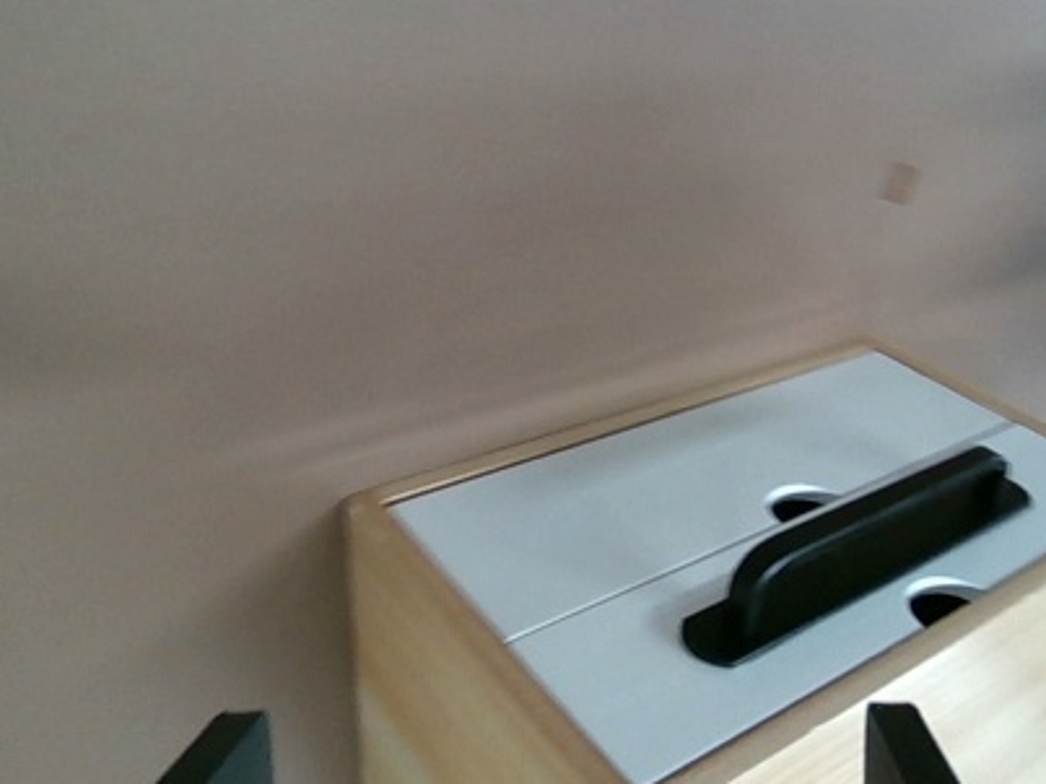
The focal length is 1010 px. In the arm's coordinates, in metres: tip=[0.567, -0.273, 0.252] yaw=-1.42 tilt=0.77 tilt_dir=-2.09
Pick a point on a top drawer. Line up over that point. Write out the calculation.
Top drawer: at (707, 686)
Spot straight below the gripper: (140, 228)
Error right in the image ≈ 0.106 m
Error up in the image ≈ -0.145 m
Image right, in the arm's axes = (cos(yaw), sin(yaw)) = (cos(-1.42), sin(-1.42)) = (0.150, -0.989)
Image up, in the arm's axes = (-sin(yaw), cos(yaw)) = (0.989, 0.150)
Move = error right × image right + error up × image up = 0.106 × (0.150, -0.989) + (-0.145) × (0.989, 0.150) = (-0.128, -0.127) m
New position = tip + move = (0.567, -0.273) + (-0.128, -0.127) = (0.439, -0.400) m
Length of the move = √((-0.128)² + (-0.127)²) = 0.180 m
Lined up to begin with (within 0.02 m)? 0.180 ≥ 0.02, so no
